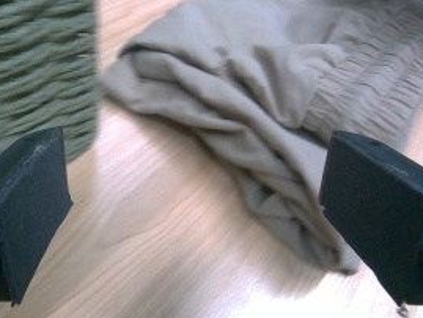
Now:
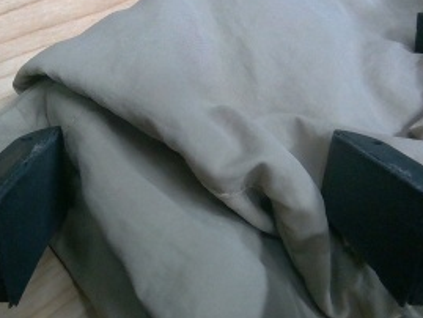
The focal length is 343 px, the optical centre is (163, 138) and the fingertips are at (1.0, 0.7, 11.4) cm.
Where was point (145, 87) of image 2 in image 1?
[180, 43]
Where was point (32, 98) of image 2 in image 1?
[126, 59]
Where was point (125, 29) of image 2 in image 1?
[165, 24]
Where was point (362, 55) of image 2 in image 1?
[283, 25]
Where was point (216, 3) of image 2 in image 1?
[203, 9]
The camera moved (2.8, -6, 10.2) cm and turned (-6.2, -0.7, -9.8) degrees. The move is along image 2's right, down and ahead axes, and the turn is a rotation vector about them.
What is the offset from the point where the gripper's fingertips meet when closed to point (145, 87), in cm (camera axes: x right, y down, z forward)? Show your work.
Match in image 1: (180, 43)
Lens distortion: small
Corrected for the turn = (180, 43) rotated by (6.2, 0.7, 9.8) degrees = (205, 7)
Disparity in y = 7 - 87 = -80 px
Pixels from centre = 7 - 138 = -131 px
Depth = (focal length * move down - pixels from centre * move ahead) / disparity = (343 * (-6) - (-131) * 10.2) / (-80) = (-2058 - (-1336.2)) / (-80) = -721.8 / (-80) = 9.0 cm
Right of the camera = (x - centre x) * depth / focal length = (145 - 163) * 9.0 / 343 = -0.5 cm
Down from the camera = (y - centre y) * depth / focal length = (87 - 138) * 9.0 / 343 = -1.3 cm
Offset = (right, down, depth) - fingertips = (-0.5, -1.3, 9.0) - (1.0, 0.7, 11.4) = (-1.5, -2.0, -2.4) cm
If I closed now, would that point be between the fingertips? no
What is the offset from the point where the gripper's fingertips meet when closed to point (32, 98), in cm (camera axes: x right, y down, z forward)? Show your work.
Match in image 1: (126, 59)
Lens distortion: small
Corrected for the turn = (126, 59) rotated by (6.2, 0.7, 9.8) degrees = (147, 14)
Disparity in x = 147 - 32 = 115 px
Pixels from centre = 147 - 163 = -16 px
Depth = (focal length * move right - pixels from centre * move ahead) / disparity = (343 * 2.8 - (-16) * 10.2) / 115 = (960.4 - (-163.2)) / 115 = 1123.6 / 115 = 9.8 cm
Right of the camera = (x - centre x) * depth / focal length = (32 - 163) * 9.8 / 343 = -3.7 cm
Down from the camera = (y - centre y) * depth / focal length = (98 - 138) * 9.8 / 343 = -1.1 cm
Offset = (right, down, depth) - fingertips = (-3.7, -1.1, 9.8) - (1.0, 0.7, 11.4) = (-4.7, -1.8, -1.6) cm
If I closed now, would that point be between the fingertips? no
